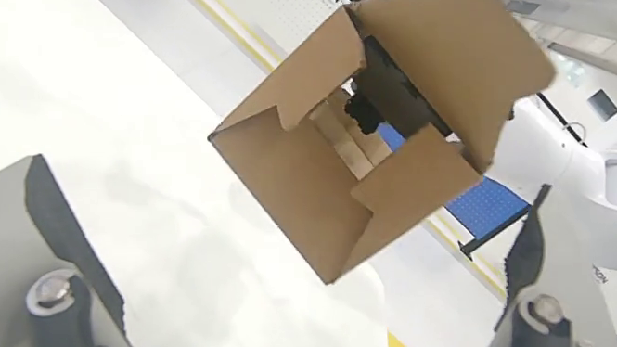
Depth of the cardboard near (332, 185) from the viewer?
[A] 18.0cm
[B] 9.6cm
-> [A]
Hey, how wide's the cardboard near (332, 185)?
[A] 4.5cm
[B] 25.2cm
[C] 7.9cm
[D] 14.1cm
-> [C]
